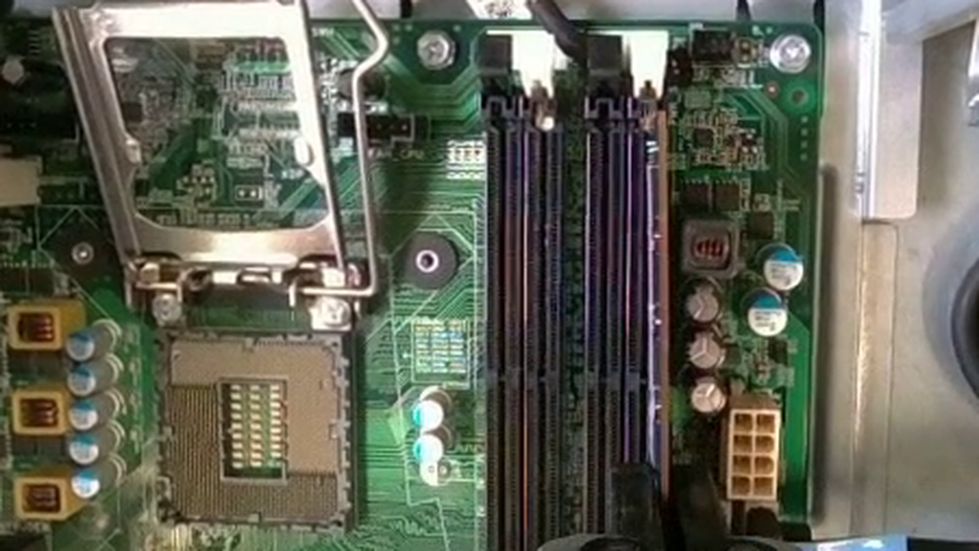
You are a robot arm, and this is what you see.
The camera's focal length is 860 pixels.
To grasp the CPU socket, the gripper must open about 40 millimetres.
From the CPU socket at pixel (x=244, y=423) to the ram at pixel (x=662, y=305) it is 94 millimetres.
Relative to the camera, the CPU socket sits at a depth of 183 millimetres.
